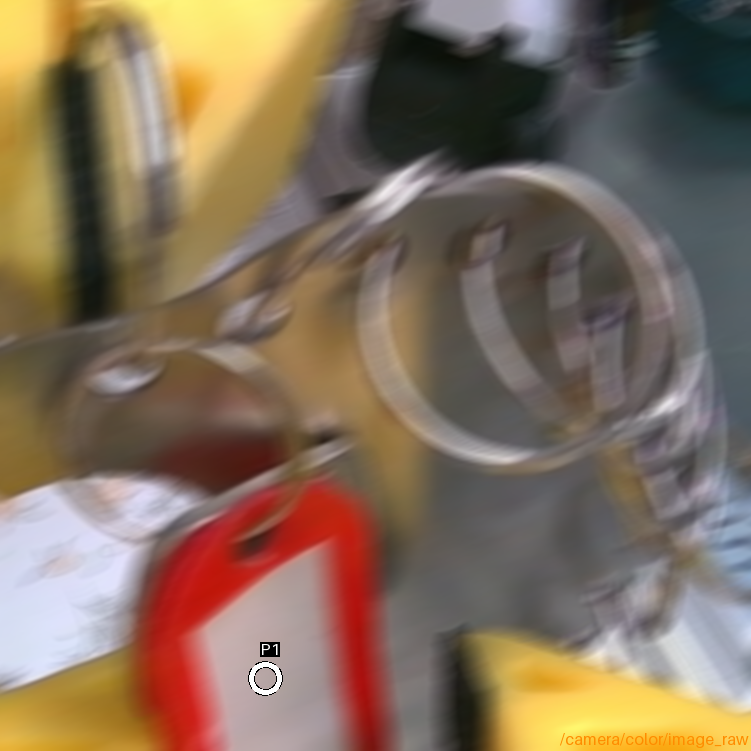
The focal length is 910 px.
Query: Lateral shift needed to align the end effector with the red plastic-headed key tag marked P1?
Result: About 6 mm left.
